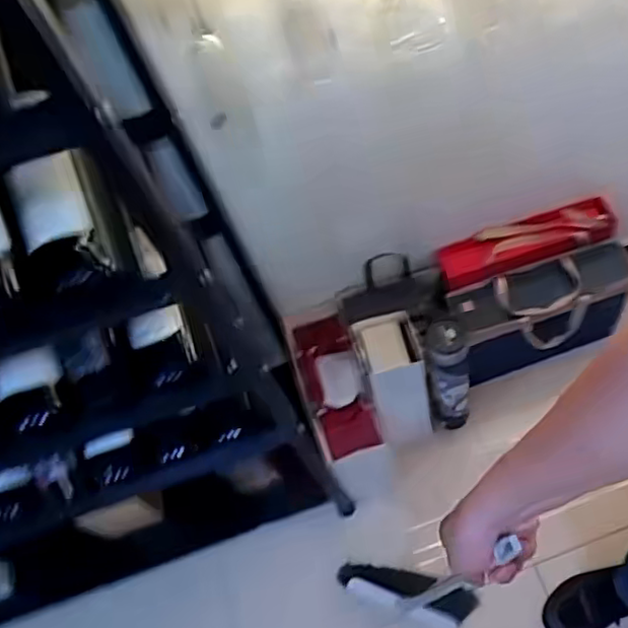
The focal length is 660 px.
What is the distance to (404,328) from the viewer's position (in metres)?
1.21

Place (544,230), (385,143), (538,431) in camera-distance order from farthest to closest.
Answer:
(544,230) → (385,143) → (538,431)

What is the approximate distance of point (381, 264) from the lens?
1.33 metres

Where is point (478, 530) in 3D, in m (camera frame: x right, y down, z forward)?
(0.139, 0.183, 0.527)

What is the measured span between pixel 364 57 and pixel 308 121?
5.03 inches

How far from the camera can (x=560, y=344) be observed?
1.38m

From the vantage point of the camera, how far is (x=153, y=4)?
82.0 cm

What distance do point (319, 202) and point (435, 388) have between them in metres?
0.42

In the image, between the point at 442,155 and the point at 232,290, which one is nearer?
the point at 442,155

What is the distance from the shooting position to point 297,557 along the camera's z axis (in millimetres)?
1370

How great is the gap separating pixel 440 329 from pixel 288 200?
336 millimetres

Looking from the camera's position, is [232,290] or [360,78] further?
[232,290]

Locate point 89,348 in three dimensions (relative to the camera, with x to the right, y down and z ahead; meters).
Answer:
(-0.235, 0.042, 0.790)

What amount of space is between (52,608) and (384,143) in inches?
44.00

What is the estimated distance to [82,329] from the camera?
68.3cm

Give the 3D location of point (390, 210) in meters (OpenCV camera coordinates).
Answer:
(0.146, -0.185, 1.205)

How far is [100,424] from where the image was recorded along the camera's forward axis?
85.9 cm

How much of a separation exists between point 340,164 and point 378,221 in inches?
7.22

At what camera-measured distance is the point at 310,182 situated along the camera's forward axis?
108.8 cm

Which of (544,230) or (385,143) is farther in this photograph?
(544,230)

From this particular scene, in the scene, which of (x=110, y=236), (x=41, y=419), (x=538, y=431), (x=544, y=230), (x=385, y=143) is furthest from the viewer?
(x=544, y=230)

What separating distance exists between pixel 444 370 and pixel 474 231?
0.967 feet

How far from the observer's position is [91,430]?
2.811ft
